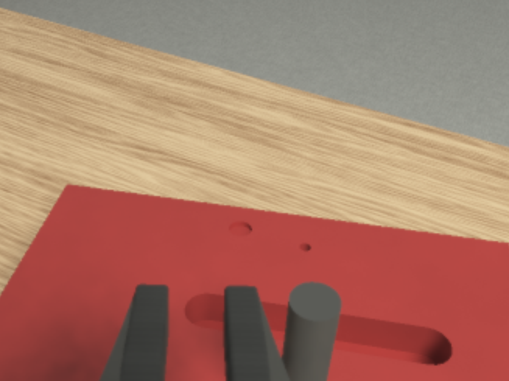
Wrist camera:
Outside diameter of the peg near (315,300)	1.5 cm
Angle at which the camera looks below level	38°
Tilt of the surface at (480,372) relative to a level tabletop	0°
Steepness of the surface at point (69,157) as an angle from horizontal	0°
